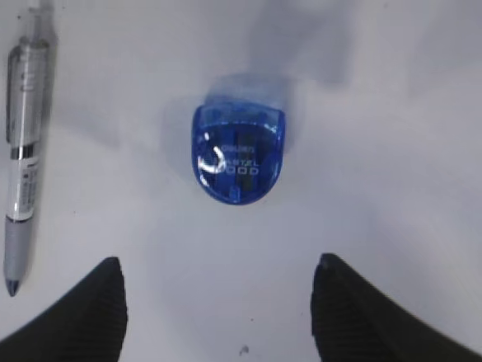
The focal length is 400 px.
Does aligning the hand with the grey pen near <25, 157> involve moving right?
no
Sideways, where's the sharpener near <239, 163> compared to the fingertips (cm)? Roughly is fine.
1 cm right, approximately.
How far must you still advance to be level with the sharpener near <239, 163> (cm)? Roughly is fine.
About 4 cm, forward only.
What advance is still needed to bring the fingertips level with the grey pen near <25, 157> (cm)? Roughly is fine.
Around 7 cm forward.
